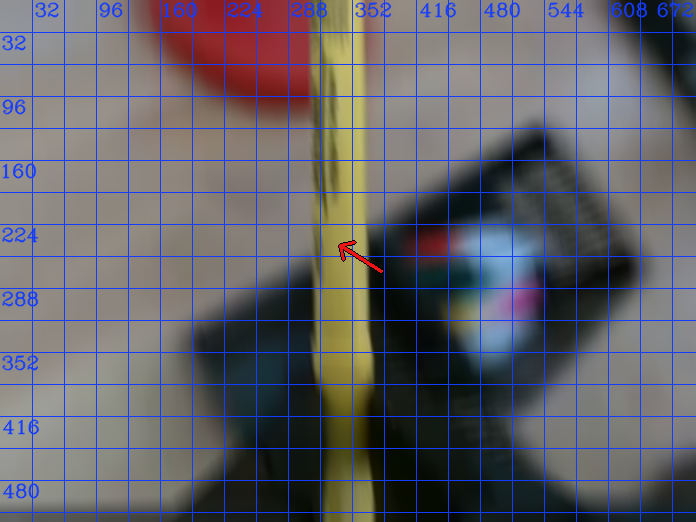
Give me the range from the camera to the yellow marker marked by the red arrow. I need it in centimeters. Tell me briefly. The depth is 9.3 centimetres.
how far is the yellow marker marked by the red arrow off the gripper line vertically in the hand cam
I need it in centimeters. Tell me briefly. A correction of 3.2 centimetres up.
